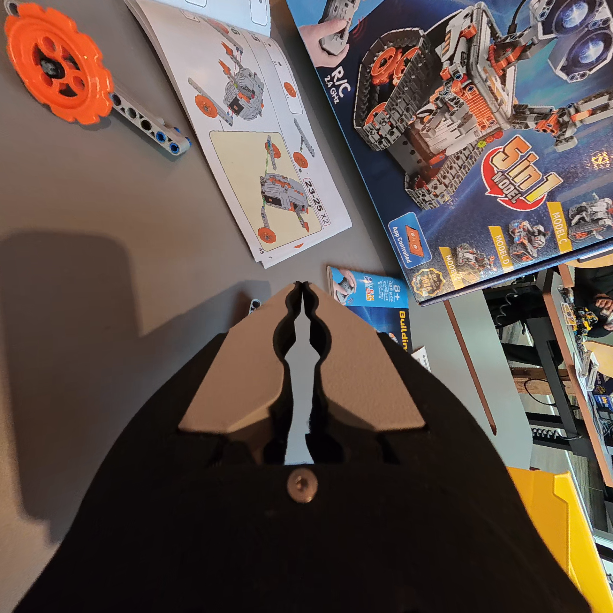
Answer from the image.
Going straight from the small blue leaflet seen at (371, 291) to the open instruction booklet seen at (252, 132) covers 17 centimeters.
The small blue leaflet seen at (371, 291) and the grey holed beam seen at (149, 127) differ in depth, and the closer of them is the grey holed beam.
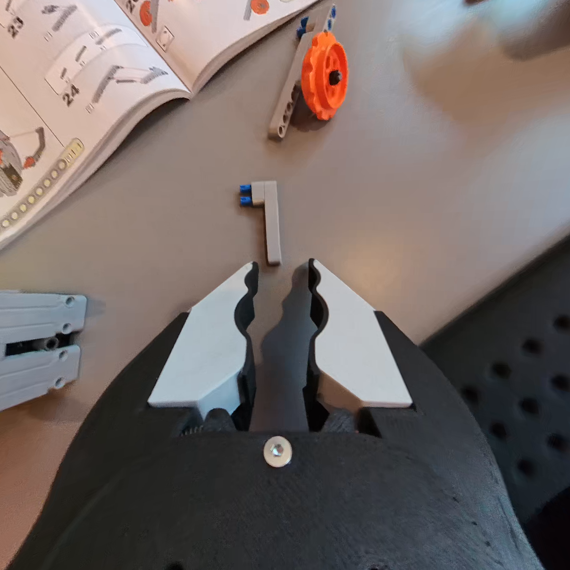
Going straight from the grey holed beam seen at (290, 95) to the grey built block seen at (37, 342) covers 21 centimeters.
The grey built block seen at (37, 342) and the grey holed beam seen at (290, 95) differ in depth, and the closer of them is the grey built block.
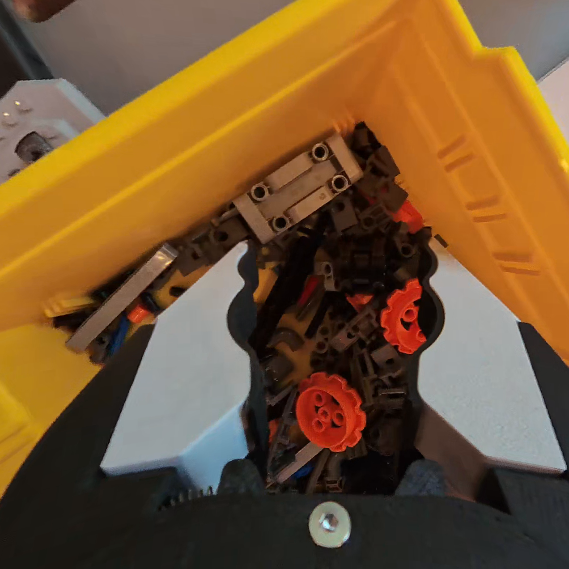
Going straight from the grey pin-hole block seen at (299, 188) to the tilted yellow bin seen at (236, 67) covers 8 centimeters.
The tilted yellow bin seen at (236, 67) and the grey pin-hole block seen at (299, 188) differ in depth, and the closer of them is the tilted yellow bin.
